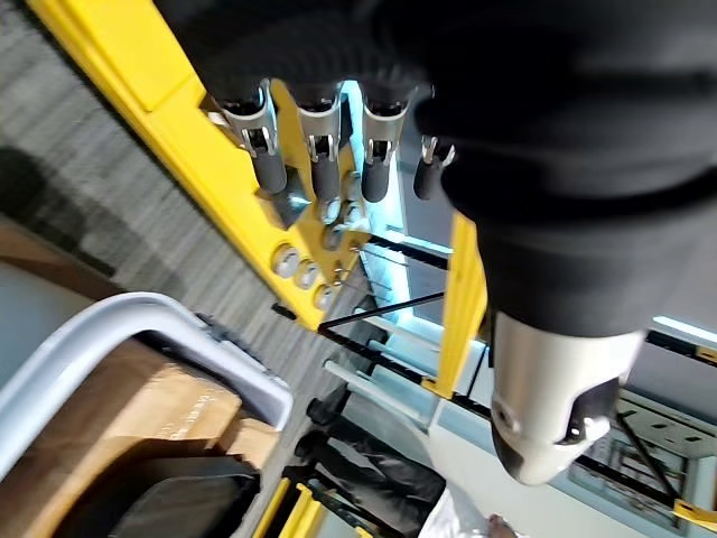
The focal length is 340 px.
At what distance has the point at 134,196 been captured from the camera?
661mm

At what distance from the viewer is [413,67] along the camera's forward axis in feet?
0.204

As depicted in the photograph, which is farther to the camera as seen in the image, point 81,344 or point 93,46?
point 93,46

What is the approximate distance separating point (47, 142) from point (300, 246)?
0.488 metres

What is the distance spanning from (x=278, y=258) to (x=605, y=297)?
77.3cm

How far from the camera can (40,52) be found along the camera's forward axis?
470 millimetres

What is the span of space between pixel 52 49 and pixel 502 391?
2.341 feet

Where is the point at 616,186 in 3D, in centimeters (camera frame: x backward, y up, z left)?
(-6.1, 1.6, -4.4)

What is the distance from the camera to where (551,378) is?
0.096m

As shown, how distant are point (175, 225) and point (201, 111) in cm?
34.1

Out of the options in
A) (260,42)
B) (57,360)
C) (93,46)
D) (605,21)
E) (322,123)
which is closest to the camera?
(605,21)

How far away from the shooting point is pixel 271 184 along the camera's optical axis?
148mm

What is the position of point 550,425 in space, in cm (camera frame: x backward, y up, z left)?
(-11.8, -5.0, -6.3)

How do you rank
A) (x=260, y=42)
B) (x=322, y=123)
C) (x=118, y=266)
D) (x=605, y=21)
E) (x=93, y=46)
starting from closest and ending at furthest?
(x=605, y=21) < (x=260, y=42) < (x=322, y=123) < (x=93, y=46) < (x=118, y=266)

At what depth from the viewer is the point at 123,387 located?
26.2 cm

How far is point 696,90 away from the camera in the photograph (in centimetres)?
5.1

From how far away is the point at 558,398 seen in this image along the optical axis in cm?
10.4

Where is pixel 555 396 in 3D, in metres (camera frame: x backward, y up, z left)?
(-0.103, -0.035, -0.057)

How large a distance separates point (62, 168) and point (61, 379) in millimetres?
502

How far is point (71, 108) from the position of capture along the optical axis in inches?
20.67

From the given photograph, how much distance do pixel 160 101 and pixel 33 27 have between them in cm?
21.3

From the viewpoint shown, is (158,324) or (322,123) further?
(158,324)

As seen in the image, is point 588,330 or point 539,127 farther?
point 588,330
